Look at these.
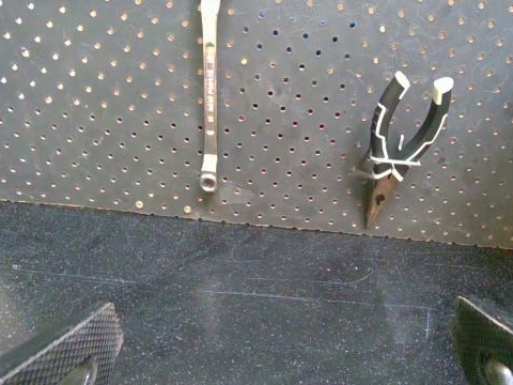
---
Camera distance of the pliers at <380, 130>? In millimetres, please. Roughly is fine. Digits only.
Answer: 296
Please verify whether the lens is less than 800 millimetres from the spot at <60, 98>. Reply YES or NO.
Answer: YES
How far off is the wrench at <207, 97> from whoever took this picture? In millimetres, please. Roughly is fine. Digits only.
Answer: 311
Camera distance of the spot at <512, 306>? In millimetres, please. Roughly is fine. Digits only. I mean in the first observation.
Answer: 300
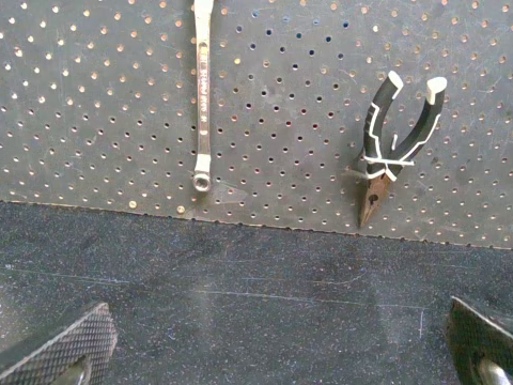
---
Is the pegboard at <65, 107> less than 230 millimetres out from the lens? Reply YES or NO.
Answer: NO
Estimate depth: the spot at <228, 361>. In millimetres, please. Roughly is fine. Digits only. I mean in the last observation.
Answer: 244
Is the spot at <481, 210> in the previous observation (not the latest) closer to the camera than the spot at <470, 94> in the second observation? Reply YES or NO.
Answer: NO
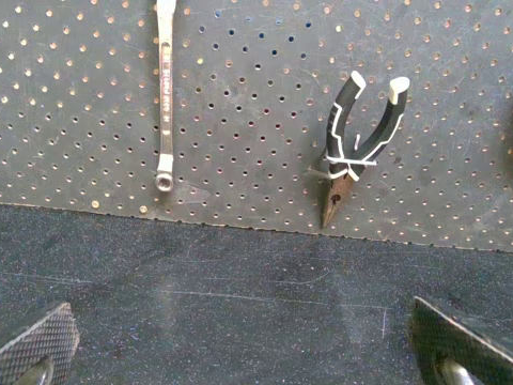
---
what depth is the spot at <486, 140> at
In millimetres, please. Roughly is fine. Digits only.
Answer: 347
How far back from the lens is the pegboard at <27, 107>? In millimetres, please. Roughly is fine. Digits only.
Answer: 311
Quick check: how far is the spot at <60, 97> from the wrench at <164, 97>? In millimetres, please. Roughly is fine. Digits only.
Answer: 100
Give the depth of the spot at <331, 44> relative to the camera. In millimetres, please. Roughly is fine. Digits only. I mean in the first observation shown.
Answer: 294
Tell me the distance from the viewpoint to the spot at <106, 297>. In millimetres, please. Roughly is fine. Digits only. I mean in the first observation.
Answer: 286
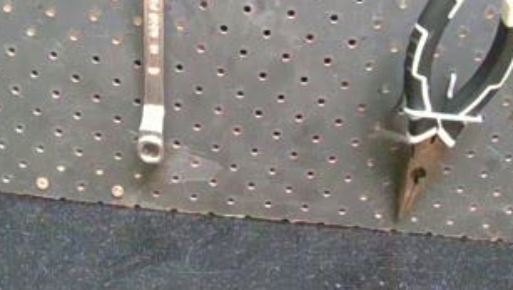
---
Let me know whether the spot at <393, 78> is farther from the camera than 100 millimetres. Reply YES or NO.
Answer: YES
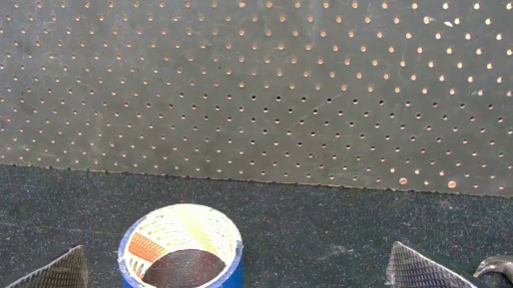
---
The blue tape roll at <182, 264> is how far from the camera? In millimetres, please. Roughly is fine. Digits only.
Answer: 279
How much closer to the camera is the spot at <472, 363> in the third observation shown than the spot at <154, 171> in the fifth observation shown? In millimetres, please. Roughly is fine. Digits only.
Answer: 320
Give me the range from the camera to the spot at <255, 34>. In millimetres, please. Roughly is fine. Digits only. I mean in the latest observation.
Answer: 311
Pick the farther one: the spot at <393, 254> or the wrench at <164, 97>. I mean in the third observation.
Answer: spot at <393, 254>
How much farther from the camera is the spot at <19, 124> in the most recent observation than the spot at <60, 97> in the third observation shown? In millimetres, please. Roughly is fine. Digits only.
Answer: 68
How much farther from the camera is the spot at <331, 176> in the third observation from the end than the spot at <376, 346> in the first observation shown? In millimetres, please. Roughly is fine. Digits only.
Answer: 69
